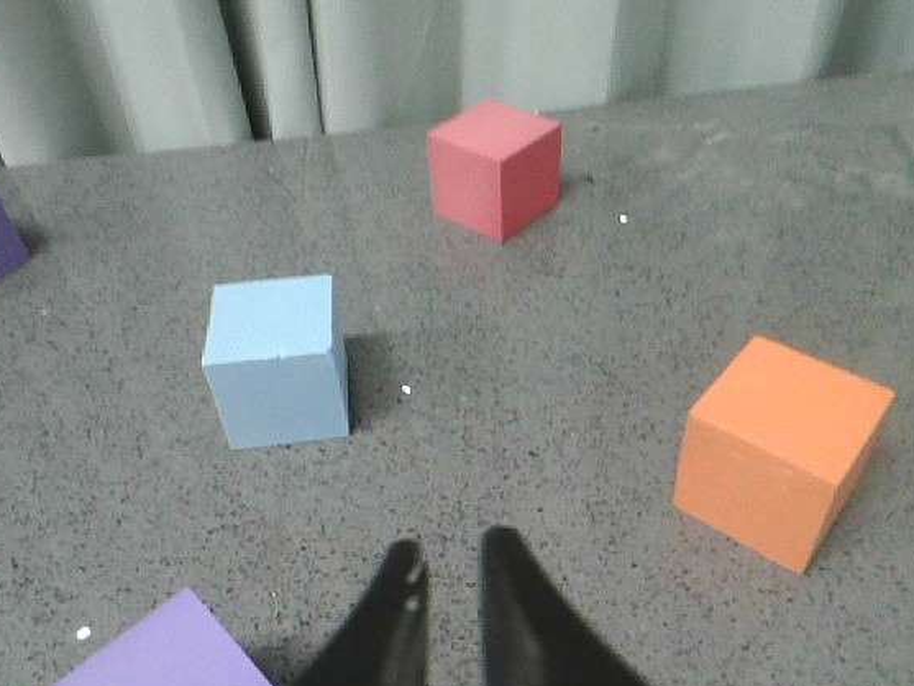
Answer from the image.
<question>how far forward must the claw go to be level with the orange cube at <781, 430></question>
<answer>18.9 cm</answer>
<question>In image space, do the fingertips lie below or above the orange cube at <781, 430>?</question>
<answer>Below</answer>
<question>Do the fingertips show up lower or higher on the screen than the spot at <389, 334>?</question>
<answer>Lower</answer>
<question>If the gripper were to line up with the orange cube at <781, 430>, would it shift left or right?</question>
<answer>Right</answer>
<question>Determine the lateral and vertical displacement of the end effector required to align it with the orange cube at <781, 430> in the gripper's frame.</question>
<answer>Right: 12.5 cm, down: 6.0 cm</answer>
